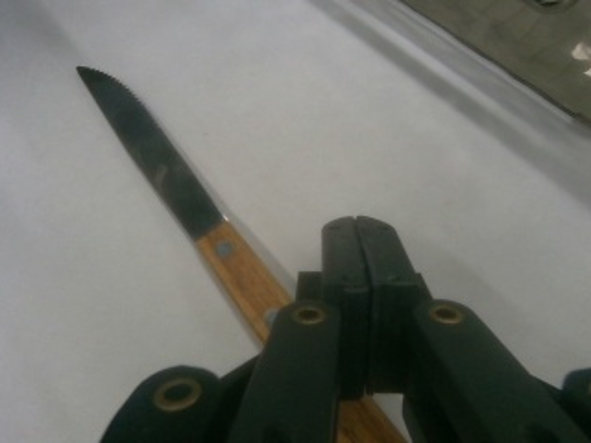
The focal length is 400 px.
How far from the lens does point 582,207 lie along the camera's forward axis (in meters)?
0.123

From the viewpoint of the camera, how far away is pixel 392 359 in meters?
0.075

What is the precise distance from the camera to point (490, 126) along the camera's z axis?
14.0 centimetres

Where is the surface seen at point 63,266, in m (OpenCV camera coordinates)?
(-0.078, 0.015, 0.140)

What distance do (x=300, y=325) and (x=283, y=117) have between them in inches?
4.13

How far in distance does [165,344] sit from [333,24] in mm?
141

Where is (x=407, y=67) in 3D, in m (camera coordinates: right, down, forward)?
(0.044, -0.061, 0.156)

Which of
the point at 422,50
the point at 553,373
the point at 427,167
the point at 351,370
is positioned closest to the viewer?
the point at 351,370

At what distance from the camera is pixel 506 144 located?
13.6 centimetres

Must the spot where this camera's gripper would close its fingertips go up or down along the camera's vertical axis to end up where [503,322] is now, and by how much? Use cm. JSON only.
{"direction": "down", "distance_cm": 2.3}

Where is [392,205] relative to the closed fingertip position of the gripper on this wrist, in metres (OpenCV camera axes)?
(0.017, -0.012, 0.021)

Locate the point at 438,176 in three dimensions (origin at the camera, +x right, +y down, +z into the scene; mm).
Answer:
(49, -16, 135)

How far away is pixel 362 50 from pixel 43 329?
0.501 ft

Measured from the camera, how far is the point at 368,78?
0.156 m

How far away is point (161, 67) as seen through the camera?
173 millimetres

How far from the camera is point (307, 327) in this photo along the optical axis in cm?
6.6

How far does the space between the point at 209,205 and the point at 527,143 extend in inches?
4.44

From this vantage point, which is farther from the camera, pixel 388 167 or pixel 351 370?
pixel 388 167

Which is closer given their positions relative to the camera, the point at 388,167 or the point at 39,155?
the point at 388,167

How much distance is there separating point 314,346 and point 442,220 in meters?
0.083

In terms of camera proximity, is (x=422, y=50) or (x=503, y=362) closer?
(x=503, y=362)

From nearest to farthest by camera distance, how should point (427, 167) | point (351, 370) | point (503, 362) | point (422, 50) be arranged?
point (503, 362)
point (351, 370)
point (427, 167)
point (422, 50)

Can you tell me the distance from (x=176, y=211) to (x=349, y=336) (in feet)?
0.287

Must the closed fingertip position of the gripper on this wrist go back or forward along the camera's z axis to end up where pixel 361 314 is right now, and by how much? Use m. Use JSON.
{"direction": "back", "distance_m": 0.036}

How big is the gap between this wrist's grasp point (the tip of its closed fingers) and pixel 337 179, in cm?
3.5

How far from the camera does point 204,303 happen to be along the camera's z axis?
128mm

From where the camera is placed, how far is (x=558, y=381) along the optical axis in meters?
0.105
